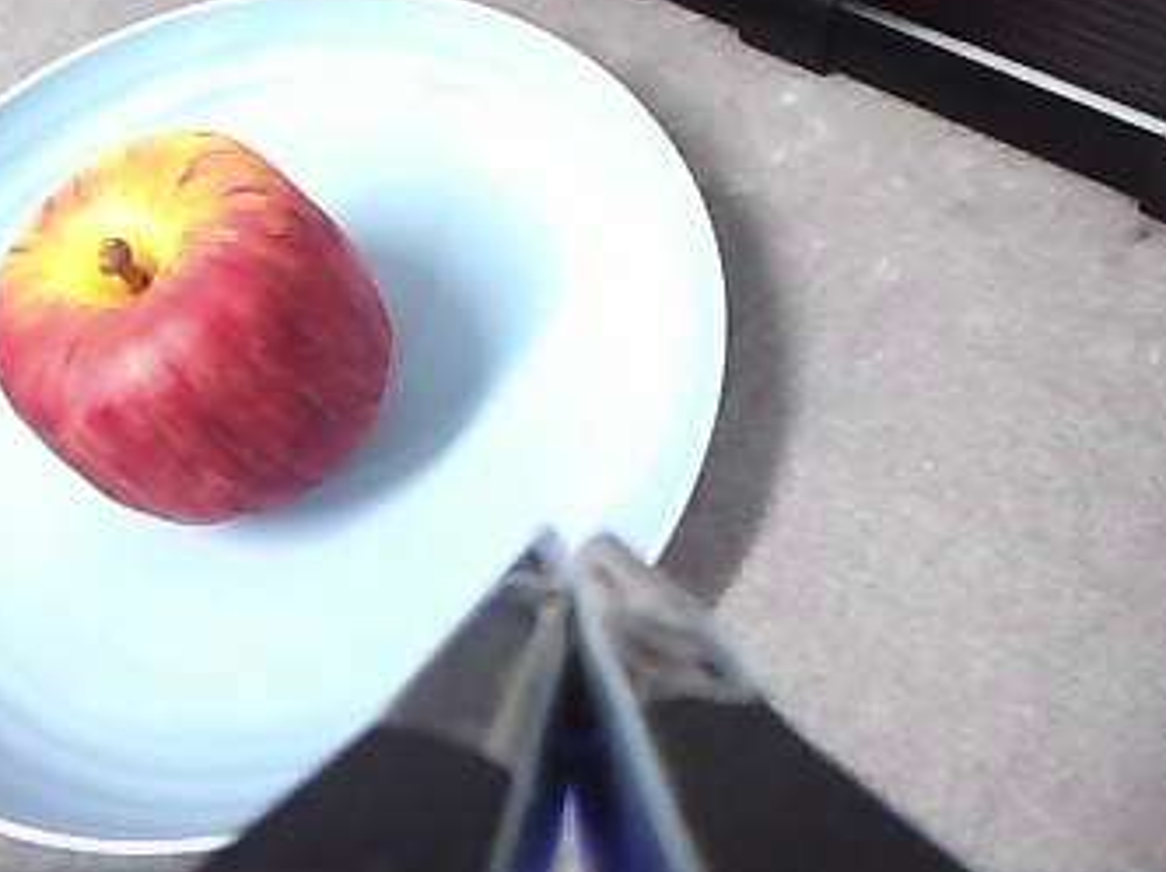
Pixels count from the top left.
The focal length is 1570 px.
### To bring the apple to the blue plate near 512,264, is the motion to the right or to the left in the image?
right

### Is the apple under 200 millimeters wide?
Yes.

